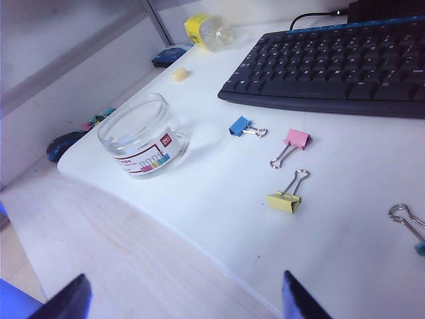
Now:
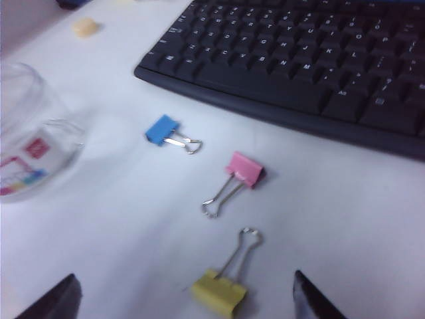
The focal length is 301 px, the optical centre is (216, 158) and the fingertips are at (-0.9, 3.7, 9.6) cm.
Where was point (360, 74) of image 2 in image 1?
[373, 70]
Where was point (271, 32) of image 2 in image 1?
[312, 54]
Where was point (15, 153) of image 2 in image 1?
[154, 143]
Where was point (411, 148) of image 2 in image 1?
[408, 109]
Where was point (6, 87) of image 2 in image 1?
[144, 108]
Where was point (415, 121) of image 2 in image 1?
[410, 92]
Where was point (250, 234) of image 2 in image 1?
[301, 172]
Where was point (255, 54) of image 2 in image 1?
[301, 70]
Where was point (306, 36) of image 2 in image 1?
[337, 54]
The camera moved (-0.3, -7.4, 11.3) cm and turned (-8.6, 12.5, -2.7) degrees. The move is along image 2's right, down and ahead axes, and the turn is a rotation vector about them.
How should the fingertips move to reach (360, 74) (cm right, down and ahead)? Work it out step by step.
In image 1: (373, 70)
Lens distortion: small
Without the rotation = (373, 70) rotated by (8.6, -12.5, 2.7) degrees = (307, 34)
Parallax in x = 307 - 360 = -53 px
Pixels from centre = 307 - 216 = 91 px
Depth = (focal length * move right - pixels from centre * move ahead) / parallax = (301 * (-0.3) - 91 * 11.3) / (-53) = (-90.3 - 1028.3) / (-53) = -1118.6 / (-53) = 21.1 cm
Right of the camera = (x - centre x) * depth / focal length = (360 - 216) * 21.1 / 301 = 10.1 cm
Down from the camera = (y - centre y) * depth / focal length = (74 - 158) * 21.1 / 301 = -5.9 cm
Offset = (right, down, depth) - fingertips = (10.1, -5.9, 21.1) - (-0.9, 3.7, 9.6) = (11.0, -9.6, 11.5) cm
Between the fingers? no
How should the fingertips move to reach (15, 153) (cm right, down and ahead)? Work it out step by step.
In image 1: (154, 143)
Lens distortion: small
Without the rotation = (154, 143) rotated by (8.6, -12.5, 2.7) degrees = (81, 89)
Parallax in x = 81 - 15 = 66 px
Pixels from centre = 81 - 216 = -135 px
Depth = (focal length * move right - pixels from centre * move ahead) / parallax = (301 * (-0.3) - (-135) * 11.3) / 66 = (-90.3 - (-1525.5)) / 66 = 1435.2 / 66 = 21.7 cm
Right of the camera ≈ -14.3 cm
Down from the camera ≈ -0.3 cm
Offset = (right, down, depth) - fingertips = (-14.3, -0.3, 21.7) - (-0.9, 3.7, 9.6) = (-13.4, -4.0, 12.1) cm
Between the fingers? no
